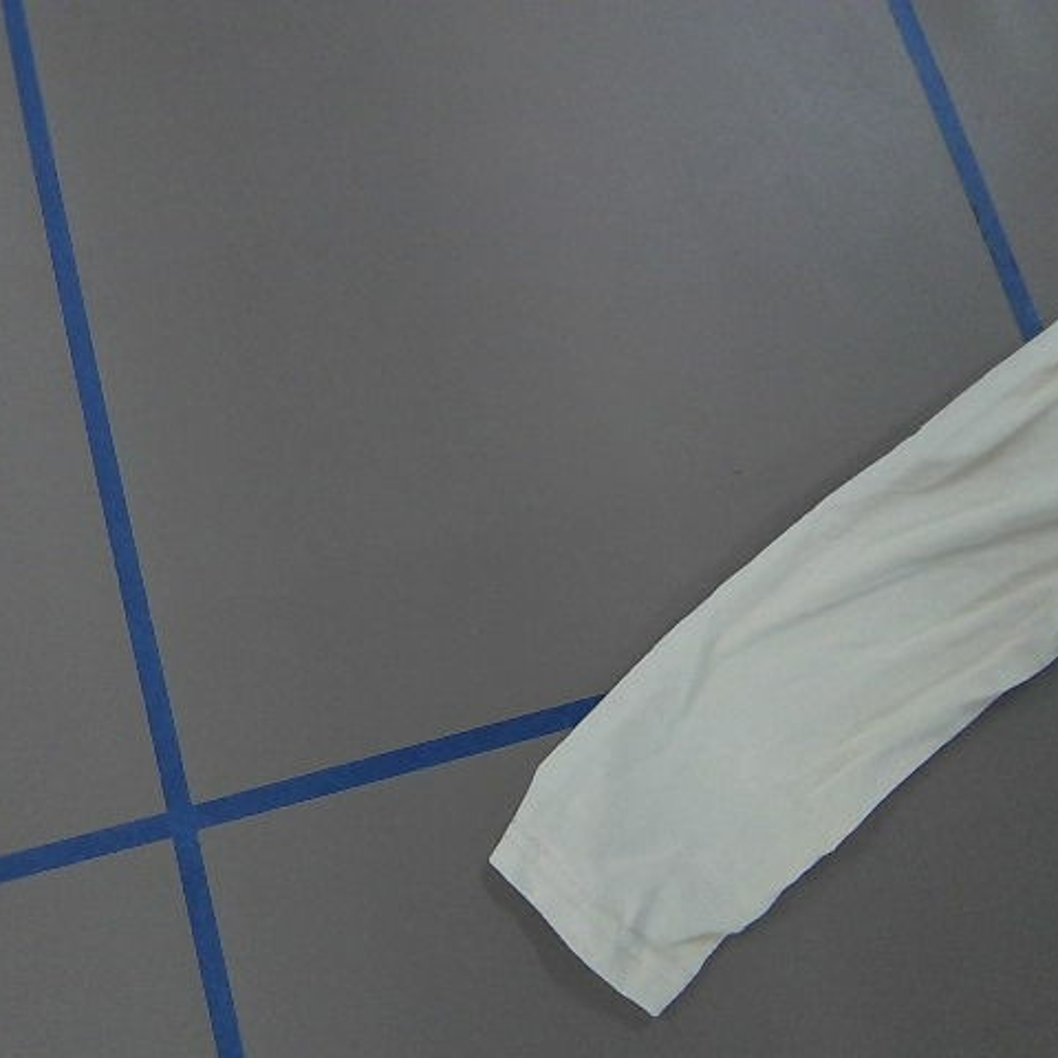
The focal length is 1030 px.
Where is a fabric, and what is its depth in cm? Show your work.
Location: (931, 585)
Edge pixels: (786, 532), (957, 730)
Size in the image = sqrt((957 - 786)^2 + (730 - 532)^2) = 262 px
Actual size ≈ 10.3 cm
Distance from the camera = focal length * actual size / size in the image = 1030 * 10.3 / 262 = 40.5 cm
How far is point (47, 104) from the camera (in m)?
0.467
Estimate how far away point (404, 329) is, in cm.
44.6
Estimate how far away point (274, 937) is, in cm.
40.0
